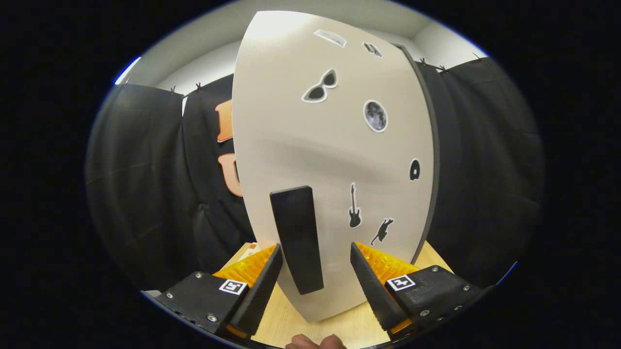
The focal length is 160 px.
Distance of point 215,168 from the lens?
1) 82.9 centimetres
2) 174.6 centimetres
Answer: 1)
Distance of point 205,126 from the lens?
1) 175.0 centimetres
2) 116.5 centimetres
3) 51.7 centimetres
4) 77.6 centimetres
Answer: 4)
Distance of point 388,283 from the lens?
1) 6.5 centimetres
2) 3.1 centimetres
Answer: 1)
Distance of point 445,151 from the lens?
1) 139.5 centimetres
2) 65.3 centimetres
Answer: 2)
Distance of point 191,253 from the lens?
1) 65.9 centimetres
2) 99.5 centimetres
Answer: 1)
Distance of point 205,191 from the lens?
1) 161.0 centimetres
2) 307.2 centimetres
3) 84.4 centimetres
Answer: 3)
